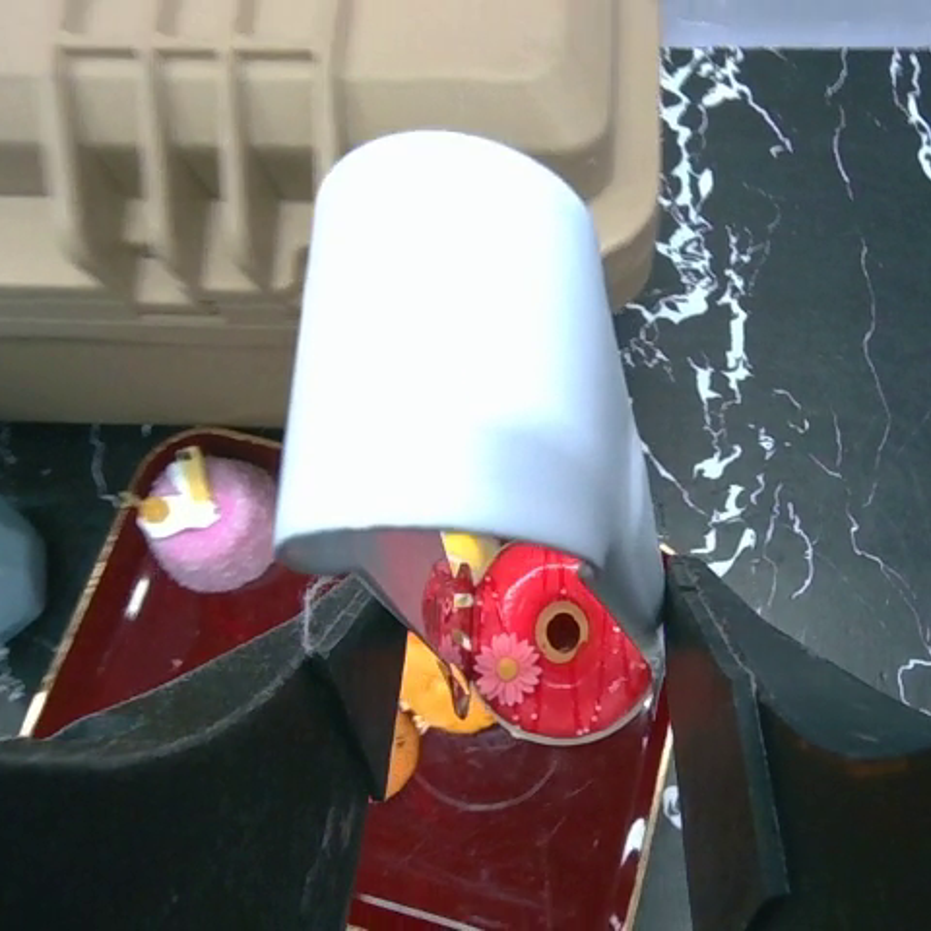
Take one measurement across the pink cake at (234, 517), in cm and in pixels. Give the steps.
True size ~ 5.5 cm
Opposite edges: (186, 586), (266, 473)
Size in pixels = sqrt((266 - 186)**2 + (586 - 473)**2) = 138 px
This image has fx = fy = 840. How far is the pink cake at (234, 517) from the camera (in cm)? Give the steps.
Depth = focal length * true size / size in pixels = 840 * 5.5 / 138 = 33.5 cm
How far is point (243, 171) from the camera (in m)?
0.17
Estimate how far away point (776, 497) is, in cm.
36.2
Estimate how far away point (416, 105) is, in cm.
16.7
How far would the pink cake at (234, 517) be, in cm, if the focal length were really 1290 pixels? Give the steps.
Depth = focal length * true size / size in pixels = 1290 * 5.5 / 138 = 51.4 cm
